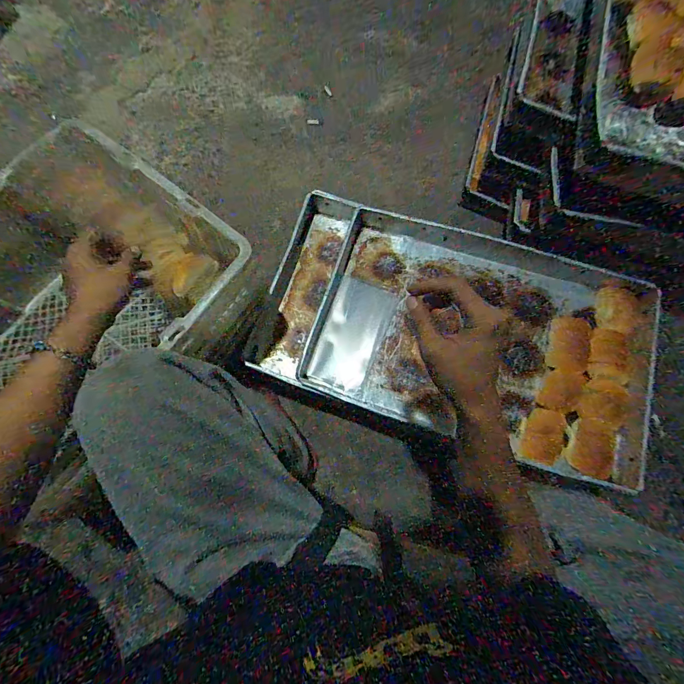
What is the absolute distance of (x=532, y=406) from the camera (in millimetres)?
637

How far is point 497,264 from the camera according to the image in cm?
72.1

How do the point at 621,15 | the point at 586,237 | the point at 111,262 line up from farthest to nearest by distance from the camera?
1. the point at 586,237
2. the point at 621,15
3. the point at 111,262

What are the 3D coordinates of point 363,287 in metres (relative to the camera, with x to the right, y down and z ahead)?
(0.046, -0.117, 0.720)

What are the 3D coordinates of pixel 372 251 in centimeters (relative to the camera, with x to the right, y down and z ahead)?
(6.7, -20.3, 74.2)

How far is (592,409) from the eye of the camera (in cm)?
63.1

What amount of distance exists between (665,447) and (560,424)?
0.142 meters

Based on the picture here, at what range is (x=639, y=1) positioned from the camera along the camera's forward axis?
1.550 ft

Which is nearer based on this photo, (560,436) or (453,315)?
(560,436)

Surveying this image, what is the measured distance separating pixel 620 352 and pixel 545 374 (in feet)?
0.462

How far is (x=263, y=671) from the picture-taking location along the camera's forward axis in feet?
0.964

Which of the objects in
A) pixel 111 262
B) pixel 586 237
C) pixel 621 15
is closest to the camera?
pixel 111 262

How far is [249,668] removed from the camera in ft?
0.946

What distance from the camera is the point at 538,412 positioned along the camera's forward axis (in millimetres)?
632

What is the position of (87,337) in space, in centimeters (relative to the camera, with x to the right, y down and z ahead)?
(-26.3, -0.5, 34.3)

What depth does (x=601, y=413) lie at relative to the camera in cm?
62.5

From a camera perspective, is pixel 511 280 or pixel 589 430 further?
pixel 511 280

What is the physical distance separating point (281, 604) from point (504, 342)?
614 millimetres

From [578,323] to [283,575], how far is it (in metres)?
0.694

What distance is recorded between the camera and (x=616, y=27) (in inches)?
19.92

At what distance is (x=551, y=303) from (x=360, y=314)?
400 millimetres

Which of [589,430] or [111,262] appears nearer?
[111,262]

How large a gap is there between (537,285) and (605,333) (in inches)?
6.10
